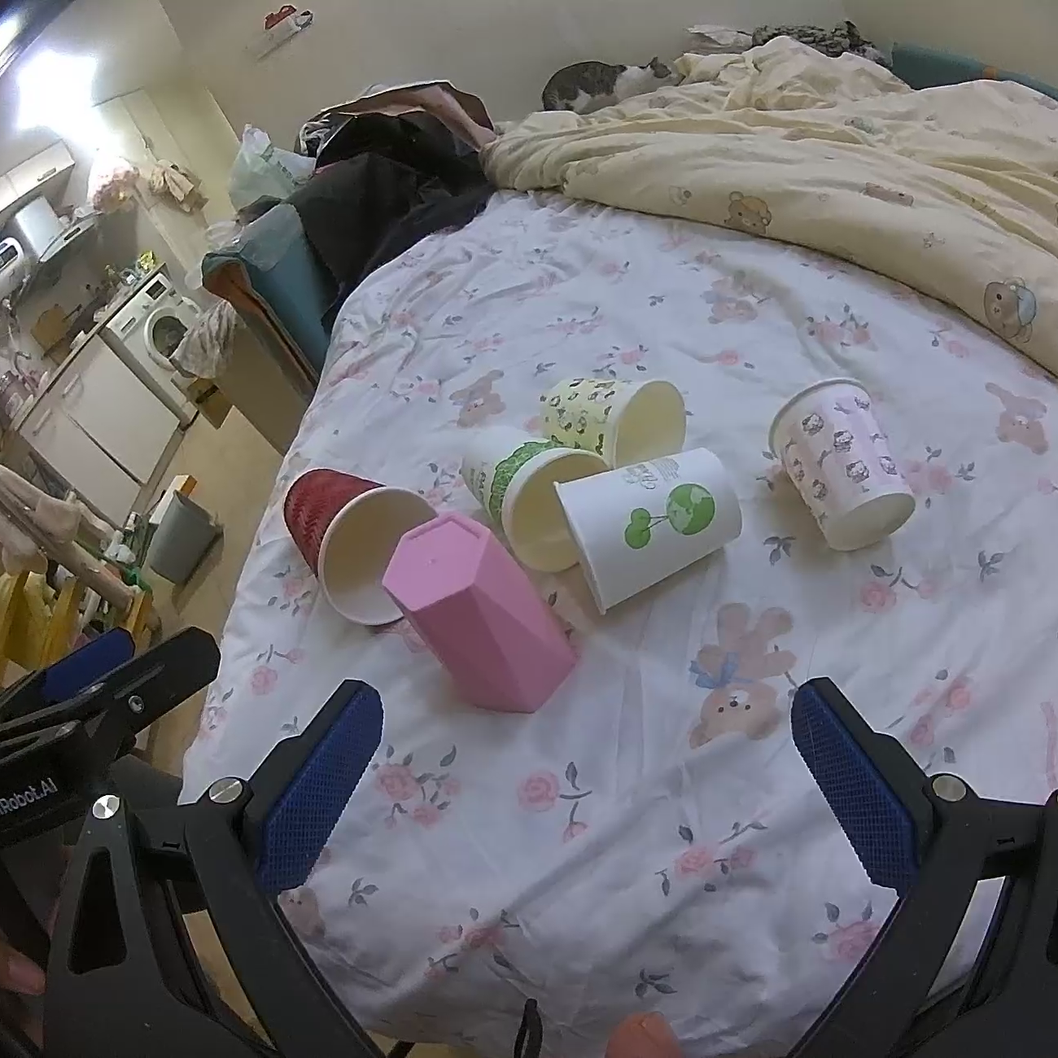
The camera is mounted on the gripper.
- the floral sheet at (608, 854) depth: 19 cm
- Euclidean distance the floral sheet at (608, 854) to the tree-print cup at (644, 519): 15 cm
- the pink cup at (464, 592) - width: 5 cm
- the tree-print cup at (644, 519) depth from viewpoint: 23 cm
